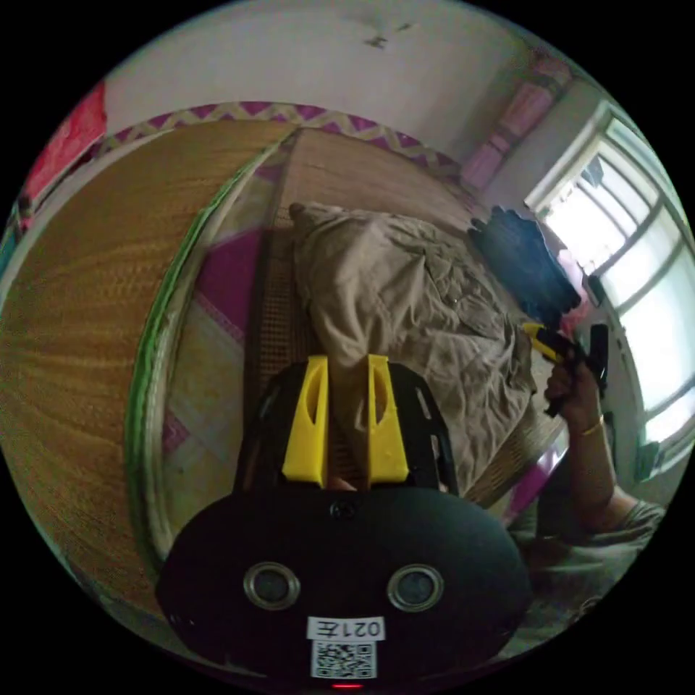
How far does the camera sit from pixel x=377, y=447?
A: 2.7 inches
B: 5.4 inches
A

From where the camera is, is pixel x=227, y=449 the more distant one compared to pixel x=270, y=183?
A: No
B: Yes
A

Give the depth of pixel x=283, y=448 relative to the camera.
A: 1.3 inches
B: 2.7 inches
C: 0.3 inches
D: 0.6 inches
B

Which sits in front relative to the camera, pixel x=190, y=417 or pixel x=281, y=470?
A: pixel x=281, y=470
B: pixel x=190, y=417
A

